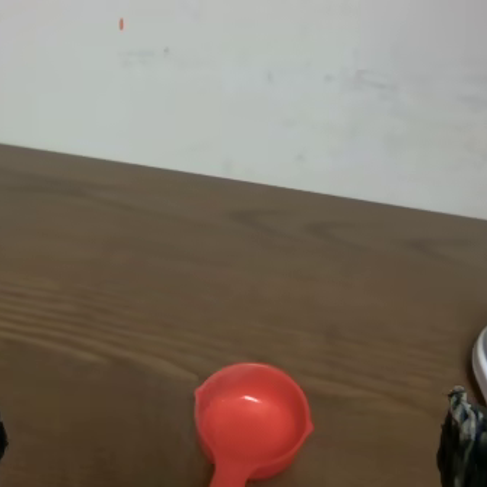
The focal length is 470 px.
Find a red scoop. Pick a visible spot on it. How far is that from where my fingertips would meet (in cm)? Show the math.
Where the fingertips would meet: at (220, 427), depth ≈ 9.5 cm
Red scoop: at (252, 405), depth ≈ 30.1 cm
Forward = object depth - fingertip depth = 30.1 - 9.5 = 20.6 cm
Right of the fingertips ≈ 1.8 cm
Down from the fingertips ≈ 5.8 cm
Total distance = √(forward² + right² + down²) = √(20.6² + 1.8² + 5.8²) = 21.5 cm
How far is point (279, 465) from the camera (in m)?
0.261
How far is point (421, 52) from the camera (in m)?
0.519
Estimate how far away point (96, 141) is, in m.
0.621
